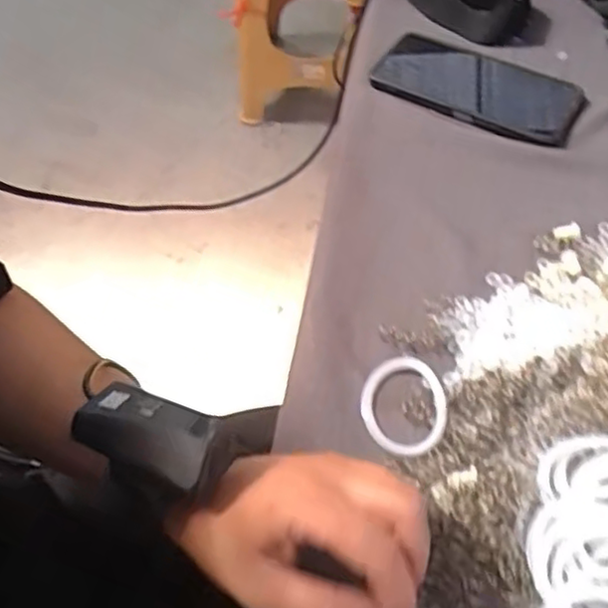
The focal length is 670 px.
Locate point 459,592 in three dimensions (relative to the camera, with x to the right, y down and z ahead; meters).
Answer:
(0.073, 0.135, 0.320)

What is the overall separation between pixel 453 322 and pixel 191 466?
0.196 m

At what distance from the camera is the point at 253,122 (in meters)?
1.543

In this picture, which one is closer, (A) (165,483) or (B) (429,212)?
(A) (165,483)

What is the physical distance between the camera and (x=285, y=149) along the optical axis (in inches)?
60.39

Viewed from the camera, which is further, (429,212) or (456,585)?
(429,212)

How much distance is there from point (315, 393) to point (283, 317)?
88.8cm

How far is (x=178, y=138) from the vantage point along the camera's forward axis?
5.184 feet

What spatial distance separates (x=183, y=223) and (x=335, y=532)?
1.156 m

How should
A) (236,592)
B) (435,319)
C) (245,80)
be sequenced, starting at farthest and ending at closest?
1. (245,80)
2. (435,319)
3. (236,592)

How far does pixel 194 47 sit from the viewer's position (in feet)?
6.137

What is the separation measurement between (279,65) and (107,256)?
0.540 metres

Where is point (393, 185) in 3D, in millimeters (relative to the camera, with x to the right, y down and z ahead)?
(69, -92, 512)

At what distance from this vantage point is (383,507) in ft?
0.929

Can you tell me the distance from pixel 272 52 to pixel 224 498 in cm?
126.6

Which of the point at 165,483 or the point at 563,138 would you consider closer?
the point at 165,483

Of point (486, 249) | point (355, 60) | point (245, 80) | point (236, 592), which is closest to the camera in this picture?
point (236, 592)

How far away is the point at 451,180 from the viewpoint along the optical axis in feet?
1.634

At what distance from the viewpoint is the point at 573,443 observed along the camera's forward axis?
340 millimetres

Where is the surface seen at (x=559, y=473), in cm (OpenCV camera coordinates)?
(12.7, 8.3, 33.2)

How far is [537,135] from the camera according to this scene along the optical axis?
50.2 centimetres

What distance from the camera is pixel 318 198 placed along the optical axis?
138.2cm

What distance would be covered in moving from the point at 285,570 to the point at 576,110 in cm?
42.0
